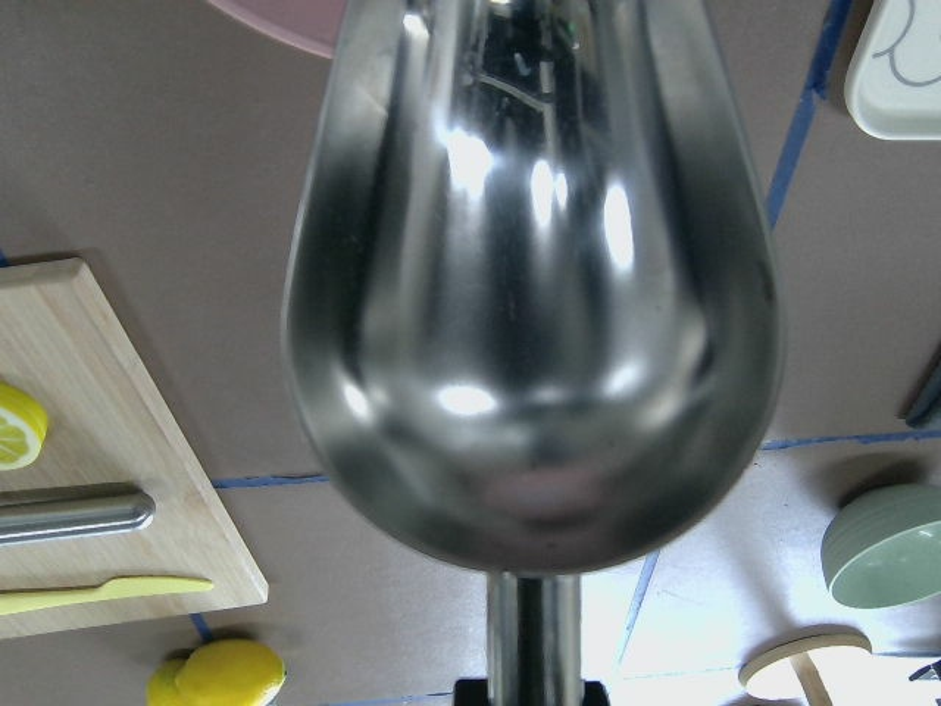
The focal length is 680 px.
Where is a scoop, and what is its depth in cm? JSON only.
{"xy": [534, 316], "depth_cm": 8.9}
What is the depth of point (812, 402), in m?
0.47
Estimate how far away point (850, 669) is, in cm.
78.9
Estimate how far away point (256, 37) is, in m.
0.28
